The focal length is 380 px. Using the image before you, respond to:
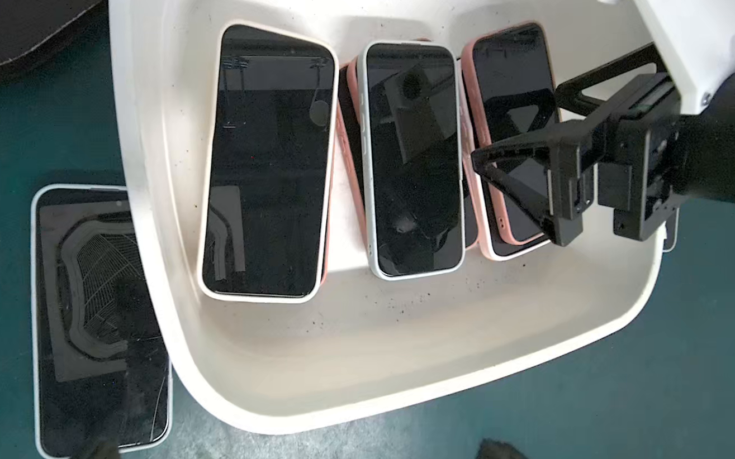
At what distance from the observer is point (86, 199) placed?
19.4 cm

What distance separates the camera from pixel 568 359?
0.395 meters

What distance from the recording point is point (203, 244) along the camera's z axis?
19.6cm

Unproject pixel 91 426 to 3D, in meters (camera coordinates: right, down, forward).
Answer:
(-0.163, 0.110, 0.192)

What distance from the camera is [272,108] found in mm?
215

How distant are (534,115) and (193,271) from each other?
0.271m

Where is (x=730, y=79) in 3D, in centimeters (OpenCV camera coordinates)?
(15.6, -6.1, 20.2)

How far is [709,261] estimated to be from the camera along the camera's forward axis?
1.651 feet

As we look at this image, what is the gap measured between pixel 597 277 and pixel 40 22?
1.335ft

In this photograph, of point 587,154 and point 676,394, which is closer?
point 587,154

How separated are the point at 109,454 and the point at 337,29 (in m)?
0.274

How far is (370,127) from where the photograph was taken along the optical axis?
251mm

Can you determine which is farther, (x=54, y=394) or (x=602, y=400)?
(x=602, y=400)

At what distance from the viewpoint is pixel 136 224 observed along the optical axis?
146mm

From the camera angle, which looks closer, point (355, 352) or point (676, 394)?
point (355, 352)

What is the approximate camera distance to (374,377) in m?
0.222

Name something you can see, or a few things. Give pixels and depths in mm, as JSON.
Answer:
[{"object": "cracked phone", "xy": [98, 322], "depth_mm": 195}]

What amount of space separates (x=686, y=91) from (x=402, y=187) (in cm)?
13.5
